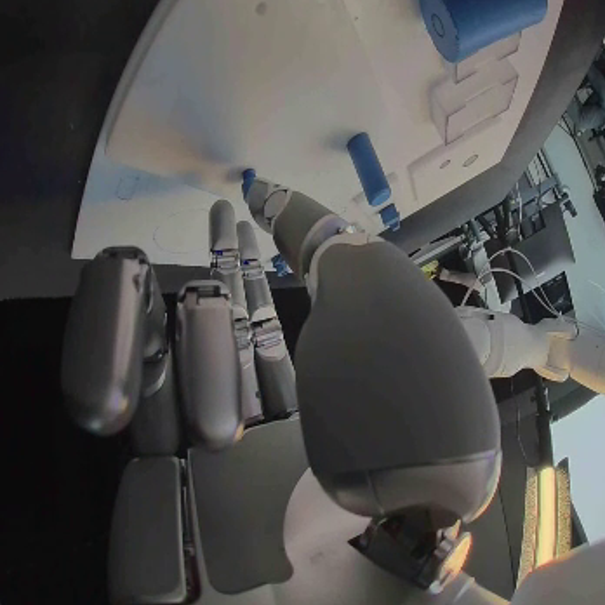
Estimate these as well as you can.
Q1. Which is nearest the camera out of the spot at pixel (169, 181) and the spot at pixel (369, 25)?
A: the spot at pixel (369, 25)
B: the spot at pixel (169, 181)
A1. A: the spot at pixel (369, 25)

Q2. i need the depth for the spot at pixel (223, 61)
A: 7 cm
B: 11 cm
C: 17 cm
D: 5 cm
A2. A: 7 cm

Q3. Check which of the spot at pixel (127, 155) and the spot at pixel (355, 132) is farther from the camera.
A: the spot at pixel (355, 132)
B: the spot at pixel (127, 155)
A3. A: the spot at pixel (355, 132)

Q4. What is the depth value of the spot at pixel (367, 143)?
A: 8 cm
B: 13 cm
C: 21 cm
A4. B: 13 cm

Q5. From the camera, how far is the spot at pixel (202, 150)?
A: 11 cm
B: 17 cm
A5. A: 11 cm

